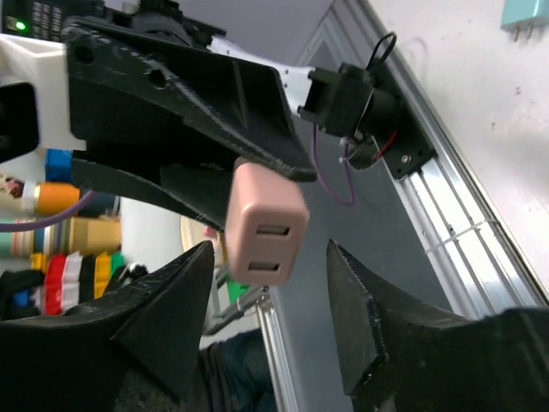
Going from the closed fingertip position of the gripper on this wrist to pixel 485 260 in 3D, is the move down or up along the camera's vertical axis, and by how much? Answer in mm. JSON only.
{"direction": "down", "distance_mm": 46}

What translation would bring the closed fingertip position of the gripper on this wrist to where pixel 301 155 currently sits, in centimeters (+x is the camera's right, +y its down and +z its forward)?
(1.4, -4.0, 0.2)

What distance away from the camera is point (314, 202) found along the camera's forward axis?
0.66 meters

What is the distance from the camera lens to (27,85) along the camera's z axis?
16.9 centimetres

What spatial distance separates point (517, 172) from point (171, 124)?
35.9cm

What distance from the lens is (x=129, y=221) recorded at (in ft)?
6.28

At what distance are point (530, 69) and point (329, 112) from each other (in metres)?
0.22

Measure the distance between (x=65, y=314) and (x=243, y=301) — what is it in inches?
31.77

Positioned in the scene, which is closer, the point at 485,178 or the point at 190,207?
the point at 190,207

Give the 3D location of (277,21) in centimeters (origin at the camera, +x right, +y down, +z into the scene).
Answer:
(-0.8, -36.0, 66.0)

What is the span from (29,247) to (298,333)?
1736 mm

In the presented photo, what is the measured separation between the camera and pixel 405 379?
57 millimetres

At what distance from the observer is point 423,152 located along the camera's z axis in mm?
450

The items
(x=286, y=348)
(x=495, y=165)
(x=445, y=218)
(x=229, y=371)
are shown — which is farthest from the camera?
(x=229, y=371)

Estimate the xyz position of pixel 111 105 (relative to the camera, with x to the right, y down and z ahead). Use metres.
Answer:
(-0.089, -0.052, 0.175)

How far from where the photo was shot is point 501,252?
14.42 inches

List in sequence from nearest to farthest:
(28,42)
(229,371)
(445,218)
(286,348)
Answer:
(28,42), (445,218), (286,348), (229,371)

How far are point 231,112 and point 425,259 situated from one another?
374 mm

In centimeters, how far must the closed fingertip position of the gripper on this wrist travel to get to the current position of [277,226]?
2.6

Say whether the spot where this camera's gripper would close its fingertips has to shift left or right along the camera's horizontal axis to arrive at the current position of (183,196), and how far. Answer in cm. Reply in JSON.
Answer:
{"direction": "left", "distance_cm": 4.7}

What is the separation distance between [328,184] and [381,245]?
6.48 inches

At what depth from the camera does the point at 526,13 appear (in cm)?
33.8

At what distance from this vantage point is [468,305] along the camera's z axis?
0.39 m

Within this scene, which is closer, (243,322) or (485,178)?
(485,178)

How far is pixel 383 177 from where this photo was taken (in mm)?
514

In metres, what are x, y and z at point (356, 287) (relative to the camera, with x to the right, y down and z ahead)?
(0.020, 0.022, 0.089)
